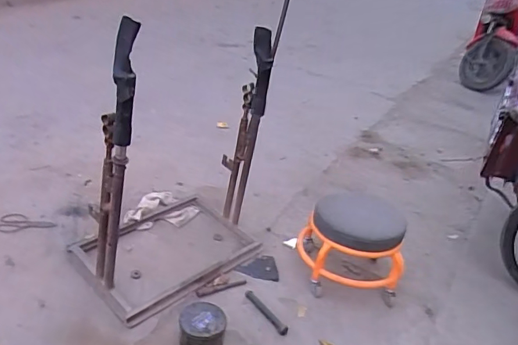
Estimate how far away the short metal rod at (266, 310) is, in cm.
130.8
